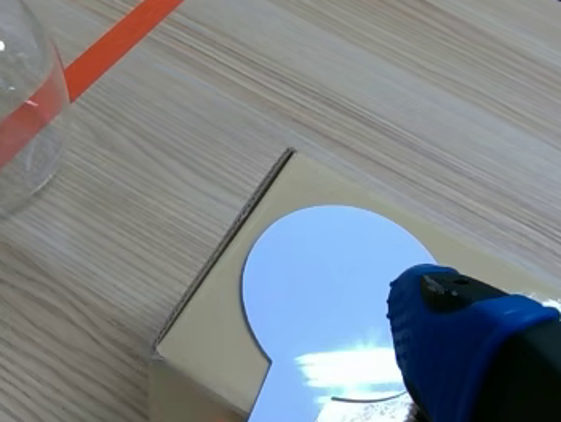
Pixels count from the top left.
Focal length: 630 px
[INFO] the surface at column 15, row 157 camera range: 28.6 centimeters
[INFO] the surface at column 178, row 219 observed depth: 33.3 centimeters
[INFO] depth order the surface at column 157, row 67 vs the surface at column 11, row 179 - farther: the surface at column 157, row 67
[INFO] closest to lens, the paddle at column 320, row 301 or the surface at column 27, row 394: the paddle at column 320, row 301
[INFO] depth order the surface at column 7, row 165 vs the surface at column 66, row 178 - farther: the surface at column 66, row 178
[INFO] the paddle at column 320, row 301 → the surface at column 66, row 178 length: 19.0 centimeters
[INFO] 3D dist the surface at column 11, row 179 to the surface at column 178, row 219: 8.7 centimeters
